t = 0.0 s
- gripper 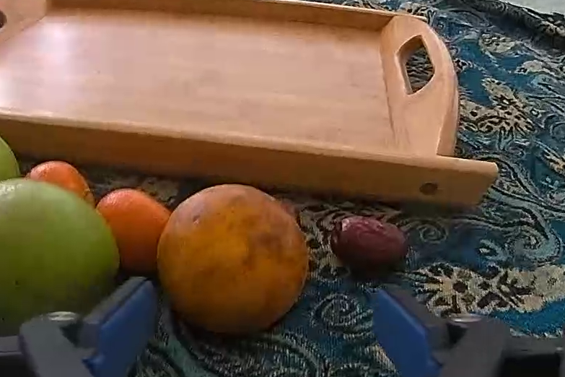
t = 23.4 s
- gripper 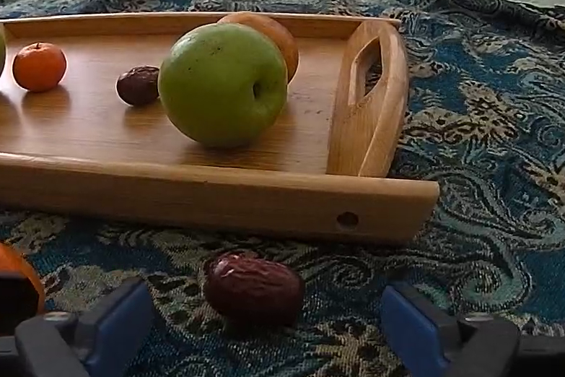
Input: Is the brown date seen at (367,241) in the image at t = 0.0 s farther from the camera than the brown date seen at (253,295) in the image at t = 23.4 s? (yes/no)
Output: yes
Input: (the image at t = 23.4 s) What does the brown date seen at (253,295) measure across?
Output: about 3.1 centimetres
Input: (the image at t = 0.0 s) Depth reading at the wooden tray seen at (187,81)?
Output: about 33.5 centimetres
